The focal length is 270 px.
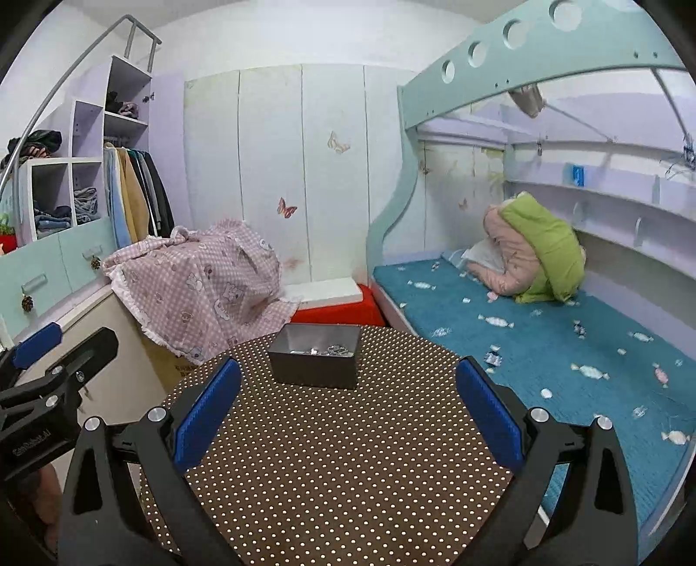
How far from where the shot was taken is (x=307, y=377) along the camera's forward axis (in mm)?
416

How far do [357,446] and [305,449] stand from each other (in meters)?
0.070

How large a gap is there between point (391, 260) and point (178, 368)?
144.7 cm

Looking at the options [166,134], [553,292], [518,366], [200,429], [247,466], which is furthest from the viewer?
[166,134]

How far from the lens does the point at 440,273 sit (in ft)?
5.308

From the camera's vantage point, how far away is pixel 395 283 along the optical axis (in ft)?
5.035

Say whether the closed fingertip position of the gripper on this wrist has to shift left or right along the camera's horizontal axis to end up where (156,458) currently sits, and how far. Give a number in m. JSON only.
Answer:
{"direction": "left", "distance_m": 0.051}

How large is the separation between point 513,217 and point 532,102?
0.707 m

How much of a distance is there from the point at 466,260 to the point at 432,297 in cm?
42.3

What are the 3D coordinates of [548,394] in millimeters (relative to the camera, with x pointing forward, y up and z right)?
(613, -347, 627)

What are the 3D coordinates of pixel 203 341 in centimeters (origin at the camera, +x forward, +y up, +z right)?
(93.8, -22.7, -57.1)

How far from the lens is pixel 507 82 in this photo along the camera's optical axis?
0.576 m

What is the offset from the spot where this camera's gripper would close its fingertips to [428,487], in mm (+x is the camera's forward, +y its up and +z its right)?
(103, -197, 92)

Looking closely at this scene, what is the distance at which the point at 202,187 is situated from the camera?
1.417 metres

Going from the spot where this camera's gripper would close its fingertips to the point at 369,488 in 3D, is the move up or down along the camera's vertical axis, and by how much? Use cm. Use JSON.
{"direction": "down", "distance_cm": 19.8}

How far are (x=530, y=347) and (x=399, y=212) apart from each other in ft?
3.824

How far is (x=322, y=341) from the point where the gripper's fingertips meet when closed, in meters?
0.337

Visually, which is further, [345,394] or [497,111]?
[497,111]

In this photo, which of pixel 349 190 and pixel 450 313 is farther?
pixel 349 190

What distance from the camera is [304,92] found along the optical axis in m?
1.336

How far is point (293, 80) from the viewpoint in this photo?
1.290m

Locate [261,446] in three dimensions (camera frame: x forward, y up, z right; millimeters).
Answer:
(306, -222, -118)

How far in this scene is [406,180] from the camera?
1.623 metres

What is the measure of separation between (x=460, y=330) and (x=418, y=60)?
5.836 ft

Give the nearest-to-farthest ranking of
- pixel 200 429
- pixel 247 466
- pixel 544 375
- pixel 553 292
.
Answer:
pixel 200 429
pixel 247 466
pixel 544 375
pixel 553 292

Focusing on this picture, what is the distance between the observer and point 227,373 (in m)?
0.097

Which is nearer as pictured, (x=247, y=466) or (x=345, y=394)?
(x=247, y=466)
